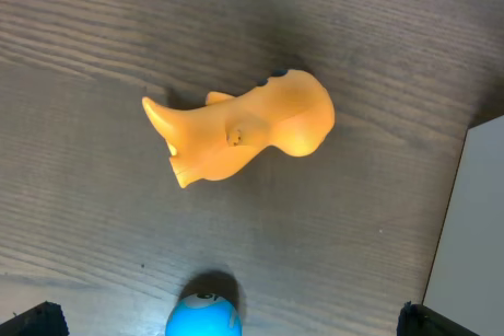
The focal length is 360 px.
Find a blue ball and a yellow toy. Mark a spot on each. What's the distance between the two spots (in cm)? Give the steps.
Blue ball: pixel (204, 324), depth: about 25.4 cm
Yellow toy: pixel (217, 135), depth: about 26.1 cm
Gap in the image plane: about 13.7 cm
Depth gap = 26.1 - 25.4 = 0.7 cm
Distance = sqrt(gap in the image plane^2 + depth gap^2) = sqrt(13.7^2 + 0.7^2) = 13.7 cm
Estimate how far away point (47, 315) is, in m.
0.087
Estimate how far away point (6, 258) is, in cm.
30.9
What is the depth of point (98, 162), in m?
0.319
